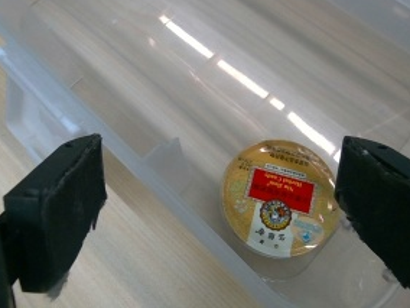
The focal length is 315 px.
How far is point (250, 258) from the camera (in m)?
0.200
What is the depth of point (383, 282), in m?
0.191
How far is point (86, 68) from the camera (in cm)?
25.3
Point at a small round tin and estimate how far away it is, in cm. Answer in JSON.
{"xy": [280, 195], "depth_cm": 18.3}
